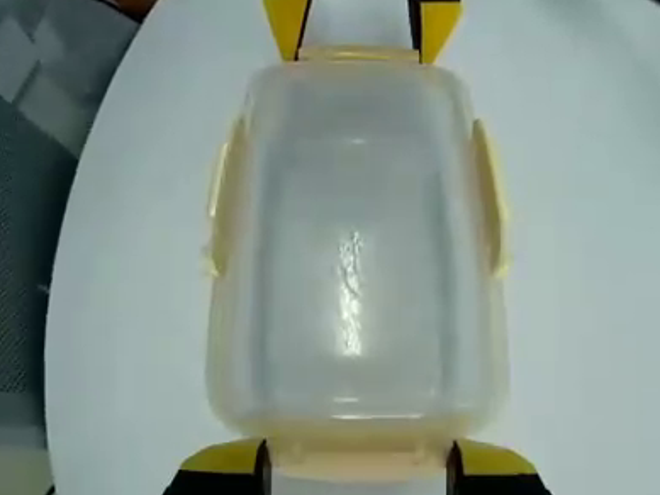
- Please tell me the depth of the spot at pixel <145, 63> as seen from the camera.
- I'd estimate 29cm.
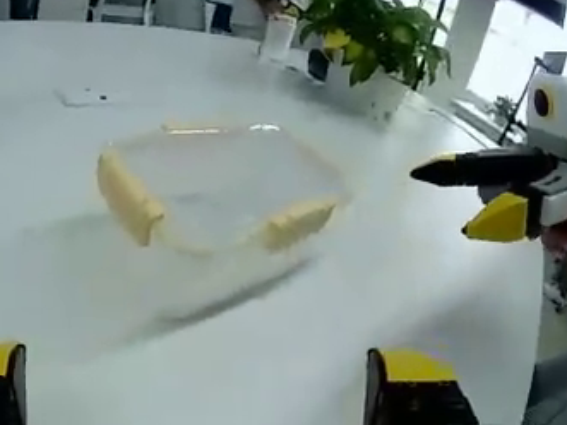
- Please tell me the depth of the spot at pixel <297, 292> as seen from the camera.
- I'd estimate 27cm.
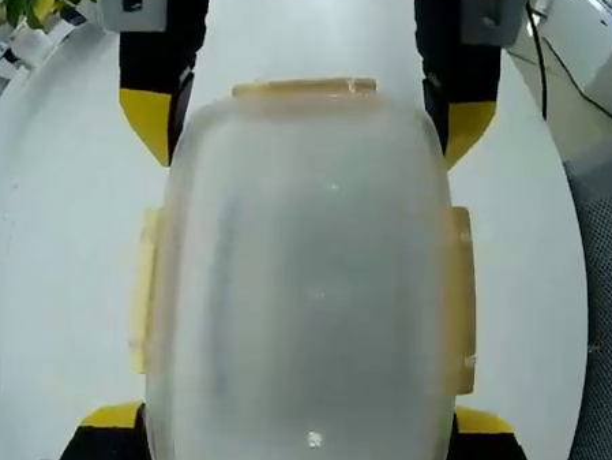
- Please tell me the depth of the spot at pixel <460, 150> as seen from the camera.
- I'd estimate 10cm.
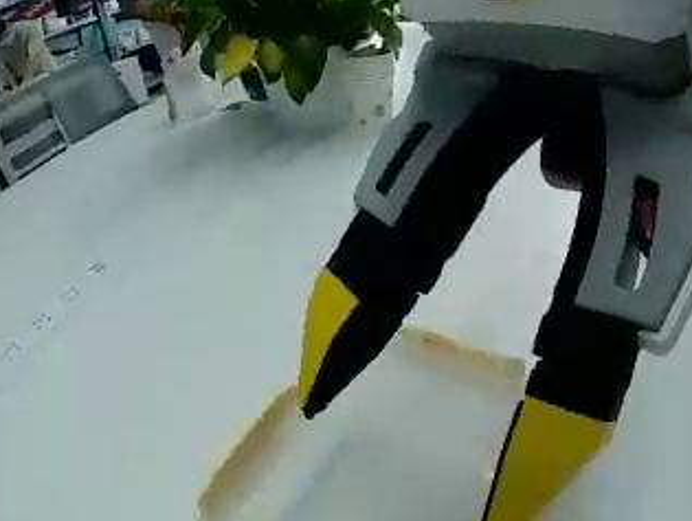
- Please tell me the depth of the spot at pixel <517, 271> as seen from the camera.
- I'd estimate 35cm.
